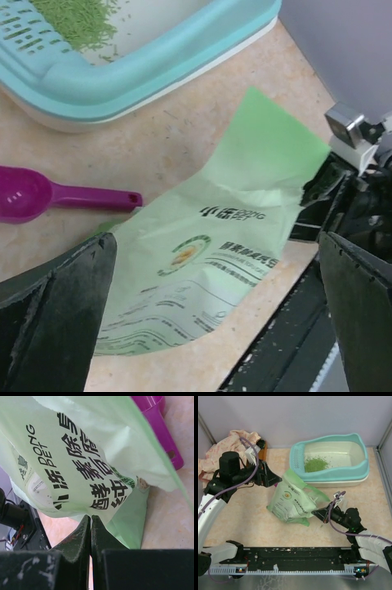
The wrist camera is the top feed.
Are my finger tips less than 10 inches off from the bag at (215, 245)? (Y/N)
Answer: Y
